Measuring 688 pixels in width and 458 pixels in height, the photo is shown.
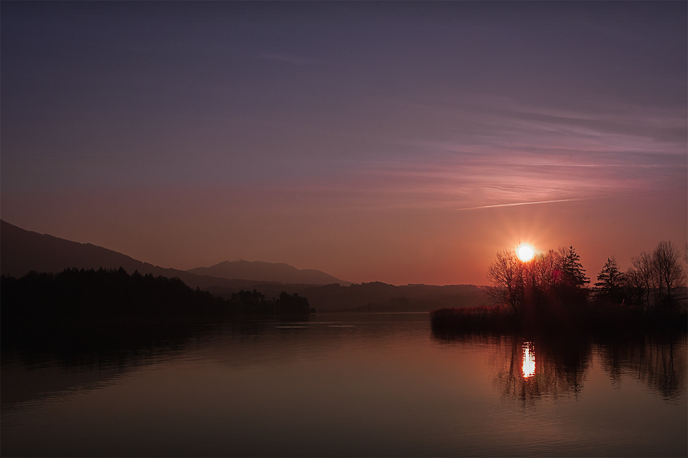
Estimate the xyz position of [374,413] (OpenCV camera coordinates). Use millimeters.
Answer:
(1069, 6565, 20141)

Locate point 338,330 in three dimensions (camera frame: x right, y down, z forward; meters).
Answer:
(-0.74, 13.91, 77.56)

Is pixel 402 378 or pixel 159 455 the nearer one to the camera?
pixel 159 455

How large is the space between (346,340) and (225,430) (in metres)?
39.1

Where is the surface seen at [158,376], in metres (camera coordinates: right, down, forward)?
(-9.68, 7.74, 29.61)

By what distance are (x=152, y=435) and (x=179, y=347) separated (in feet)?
106

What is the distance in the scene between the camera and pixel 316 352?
4269 cm

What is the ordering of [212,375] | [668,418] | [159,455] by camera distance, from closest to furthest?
[159,455] < [668,418] < [212,375]

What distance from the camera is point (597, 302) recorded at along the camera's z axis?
70.4m

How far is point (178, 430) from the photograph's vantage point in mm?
17891

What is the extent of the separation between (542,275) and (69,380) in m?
65.5

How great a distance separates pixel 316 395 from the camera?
23.7 m

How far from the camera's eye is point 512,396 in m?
22.9

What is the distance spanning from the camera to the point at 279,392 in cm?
2453

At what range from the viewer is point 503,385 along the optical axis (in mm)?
25781

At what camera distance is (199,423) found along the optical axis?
18.8 m

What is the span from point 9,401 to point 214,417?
30.0ft

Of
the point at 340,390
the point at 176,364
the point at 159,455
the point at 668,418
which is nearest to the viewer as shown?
the point at 159,455

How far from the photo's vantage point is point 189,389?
83.9 ft

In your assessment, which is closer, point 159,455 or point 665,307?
point 159,455

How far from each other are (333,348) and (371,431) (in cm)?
2871

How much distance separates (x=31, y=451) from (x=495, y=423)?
1364cm

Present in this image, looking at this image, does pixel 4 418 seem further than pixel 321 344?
No
